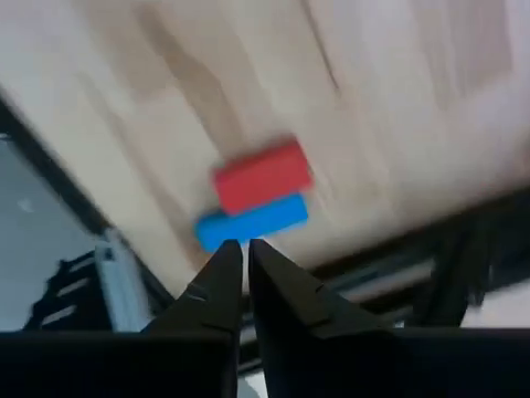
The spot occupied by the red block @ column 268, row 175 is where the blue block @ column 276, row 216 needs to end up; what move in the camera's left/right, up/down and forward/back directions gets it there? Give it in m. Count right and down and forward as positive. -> (-0.007, -0.026, -0.015)
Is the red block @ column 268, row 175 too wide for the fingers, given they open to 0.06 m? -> nope
